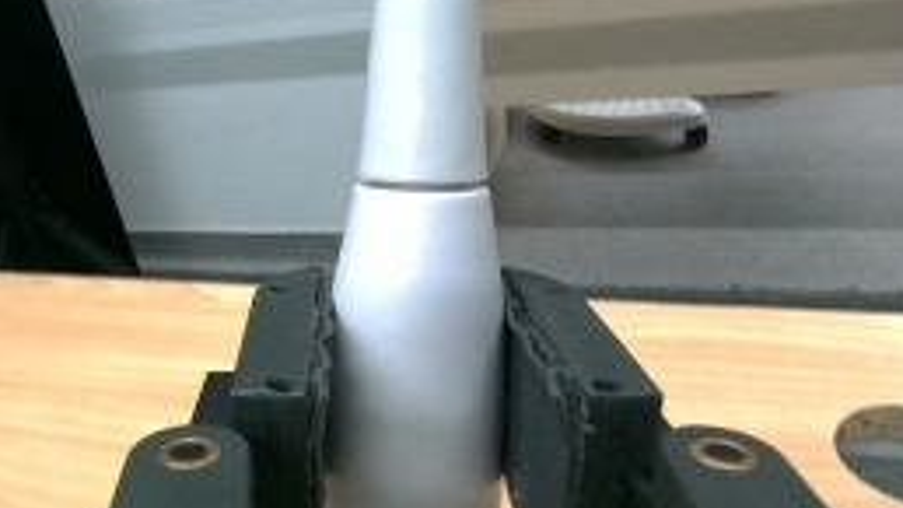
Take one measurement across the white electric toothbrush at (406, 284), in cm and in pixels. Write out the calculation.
Physical size ≈ 2.0 cm
Endpoints: (337, 281), (498, 288)
Apparent size = sqrt((498 - 337)^2 + (288 - 281)^2) = 161 px
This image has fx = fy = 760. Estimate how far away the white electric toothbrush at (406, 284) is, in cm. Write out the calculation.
Depth = focal length * physical size / apparent size = 760 * 2.0 / 161 = 9.4 cm
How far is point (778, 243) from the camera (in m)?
1.347
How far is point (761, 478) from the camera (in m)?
0.066
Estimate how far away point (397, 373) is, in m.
0.090
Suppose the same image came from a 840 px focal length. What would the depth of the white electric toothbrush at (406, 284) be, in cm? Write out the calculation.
Depth = focal length * physical size / apparent size = 840 * 2.0 / 161 = 10.4 cm
